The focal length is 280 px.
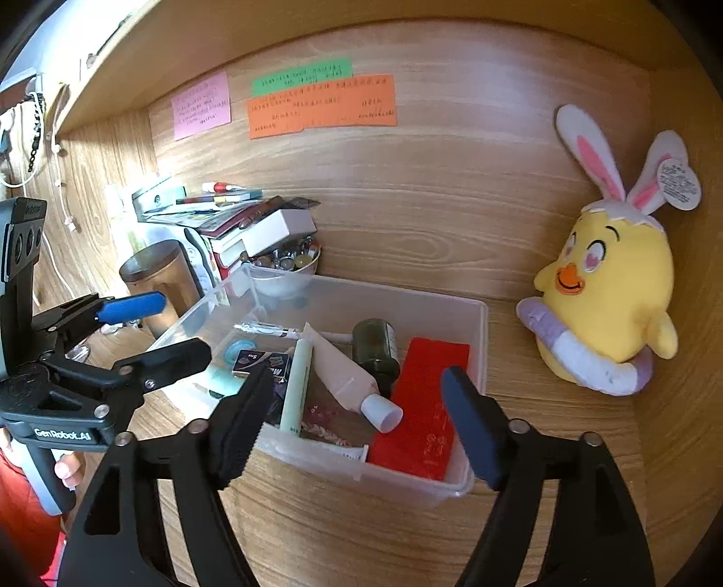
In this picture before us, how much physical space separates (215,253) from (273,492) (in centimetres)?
28.4

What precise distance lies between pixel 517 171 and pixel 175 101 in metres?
0.531

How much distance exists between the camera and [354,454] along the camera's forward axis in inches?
6.53

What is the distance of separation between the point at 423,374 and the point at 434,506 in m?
0.107

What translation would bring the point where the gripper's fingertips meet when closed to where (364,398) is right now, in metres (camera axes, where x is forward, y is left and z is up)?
(0.059, -0.005, -0.032)

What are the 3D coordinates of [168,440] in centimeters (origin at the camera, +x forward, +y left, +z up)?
(6.5, 5.9, -4.3)

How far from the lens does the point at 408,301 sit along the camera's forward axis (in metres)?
0.245

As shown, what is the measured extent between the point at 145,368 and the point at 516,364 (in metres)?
0.307

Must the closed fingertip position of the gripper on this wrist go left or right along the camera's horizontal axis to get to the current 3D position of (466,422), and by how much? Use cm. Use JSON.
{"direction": "right", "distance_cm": 3.6}

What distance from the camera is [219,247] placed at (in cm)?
31.9

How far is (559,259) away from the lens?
231 mm

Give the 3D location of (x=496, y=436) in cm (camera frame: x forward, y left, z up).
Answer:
(6.7, -4.1, -3.9)

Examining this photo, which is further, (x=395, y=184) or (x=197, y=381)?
(x=395, y=184)

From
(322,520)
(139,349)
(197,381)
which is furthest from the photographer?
(139,349)

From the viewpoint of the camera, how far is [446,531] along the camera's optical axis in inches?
5.38

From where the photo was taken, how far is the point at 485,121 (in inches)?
8.97

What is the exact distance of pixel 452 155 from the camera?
26.5 cm

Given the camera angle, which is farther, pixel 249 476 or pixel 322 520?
pixel 249 476

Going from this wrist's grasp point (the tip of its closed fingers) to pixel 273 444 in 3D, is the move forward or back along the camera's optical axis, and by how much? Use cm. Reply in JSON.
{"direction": "forward", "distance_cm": 3.7}

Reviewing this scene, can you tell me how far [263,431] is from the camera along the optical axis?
14.0 cm

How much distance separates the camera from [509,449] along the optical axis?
2.48 inches

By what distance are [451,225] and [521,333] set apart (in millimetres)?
155

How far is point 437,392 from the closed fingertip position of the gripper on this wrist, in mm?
100

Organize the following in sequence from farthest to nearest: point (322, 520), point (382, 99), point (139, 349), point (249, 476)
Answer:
1. point (139, 349)
2. point (382, 99)
3. point (249, 476)
4. point (322, 520)

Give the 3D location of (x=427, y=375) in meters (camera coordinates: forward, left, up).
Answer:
(0.214, -0.057, -0.060)

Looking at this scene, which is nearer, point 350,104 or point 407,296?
point 407,296

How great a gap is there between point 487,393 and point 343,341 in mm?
155
